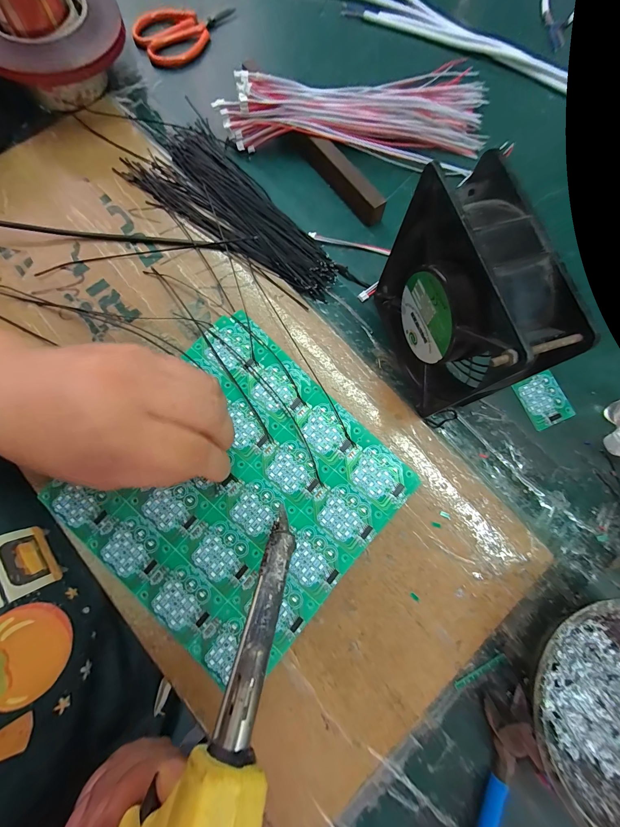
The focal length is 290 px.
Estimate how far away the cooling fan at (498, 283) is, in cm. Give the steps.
Edge pixels: (427, 165), (522, 380)
Actual size ≈ 15.9 cm
Size in pixels = √((522 − 427)² + (380 − 165)²) = 235 px
Depth = focal length × actual size / size in pixels = 290 × 15.9 / 235 = 19.6 cm
